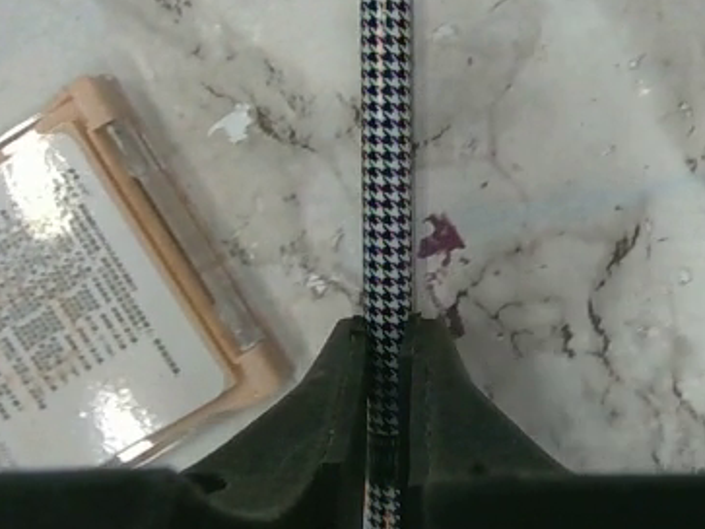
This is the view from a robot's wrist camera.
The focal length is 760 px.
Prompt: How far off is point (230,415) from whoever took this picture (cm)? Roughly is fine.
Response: Depth: 16 centimetres.

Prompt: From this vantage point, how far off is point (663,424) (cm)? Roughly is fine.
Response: It's about 15 centimetres away.

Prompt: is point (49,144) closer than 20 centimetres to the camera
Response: Yes

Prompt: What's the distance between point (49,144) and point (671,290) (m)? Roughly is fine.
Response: roughly 0.12 metres

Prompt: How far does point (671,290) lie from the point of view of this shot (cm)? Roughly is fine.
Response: Around 14 centimetres.

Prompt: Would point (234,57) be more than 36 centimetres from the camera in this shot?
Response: No

